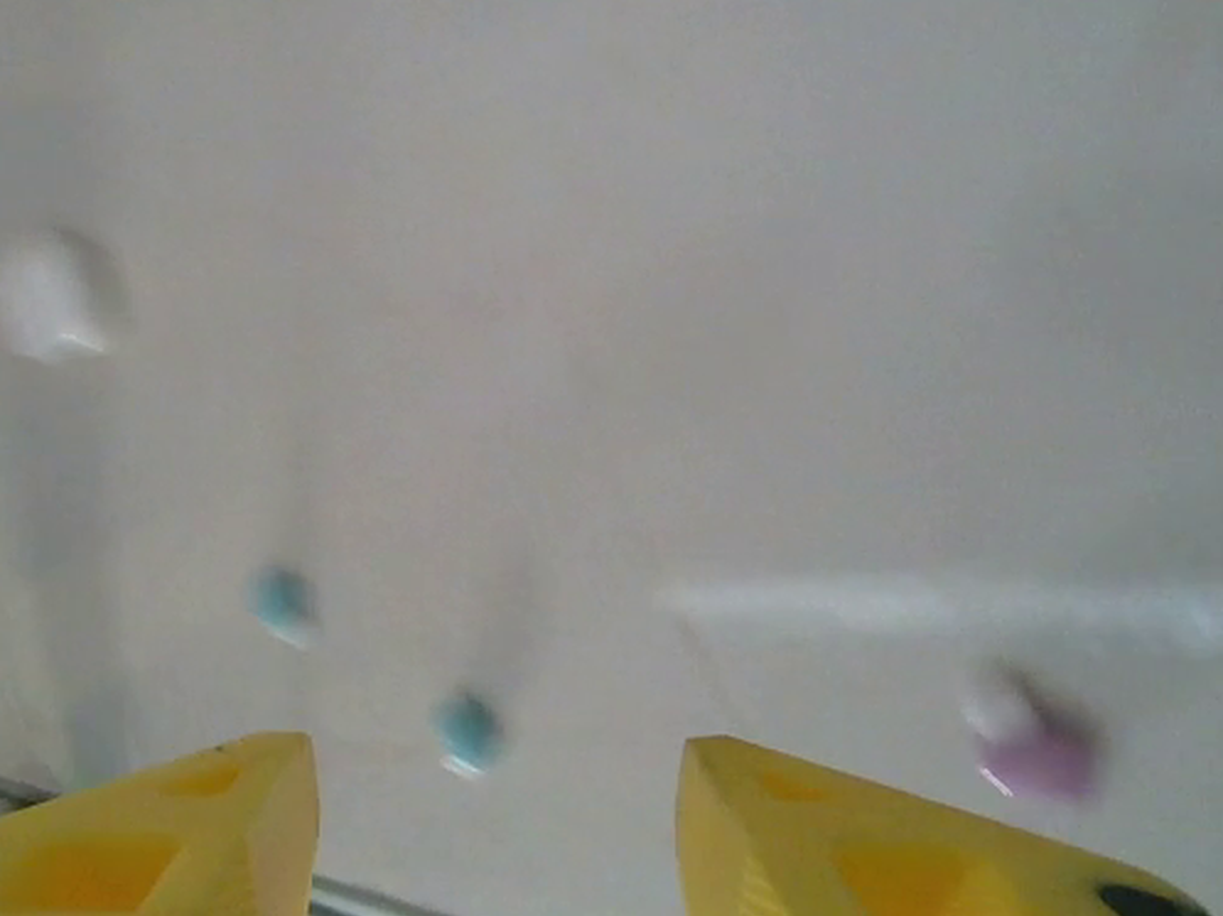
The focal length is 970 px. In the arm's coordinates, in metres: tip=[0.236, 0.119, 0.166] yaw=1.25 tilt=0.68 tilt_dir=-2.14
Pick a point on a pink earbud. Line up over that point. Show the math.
Pink earbud: at (1032, 750)
Where the gripper would land: (916, 430)
Error right in the image ≈ 0.032 m
Error up in the image ≈ -0.066 m
Image right, in the arm's axes = (cos(yaw), sin(yaw)) = (cos(1.25), sin(1.25)) = (0.315, 0.949)
Image up, in the arm's axes = (-sin(yaw), cos(yaw)) = (-0.949, 0.315)
Move = error right × image right + error up × image up = 0.032 × (0.315, 0.949) + (-0.066) × (-0.949, 0.315) = (0.073, 0.010) m
New position = tip + move = (0.236, 0.119) + (0.073, 0.010) = (0.309, 0.129) m
Distance to move = √(0.073² + 0.010²) = 0.074 m
Lined up already (within 0.02 m)? 0.074 ≥ 0.02, so no
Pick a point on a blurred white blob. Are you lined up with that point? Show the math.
Blurred white blob: at (52, 300)
Where the gripper would land: (916, 430)
Error right in the image ≈ -0.310 m
Error up in the image ≈ -0.004 m
Image right, in the arm's axes = (cos(yaw), sin(yaw)) = (cos(1.25), sin(1.25)) = (0.315, 0.949)
Image up, in the arm's axes = (-sin(yaw), cos(yaw)) = (-0.949, 0.315)
Move = error right × image right + error up × image up = -0.310 × (0.315, 0.949) + (-0.004) × (-0.949, 0.315) = (-0.094, -0.295) m
New position = tip + move = (0.236, 0.119) + (-0.094, -0.295) = (0.142, -0.176) m
Distance to move = √((-0.094)² + (-0.295)²) = 0.310 m
Lined up (within 0.02 m)? 0.310 ≥ 0.02, so no
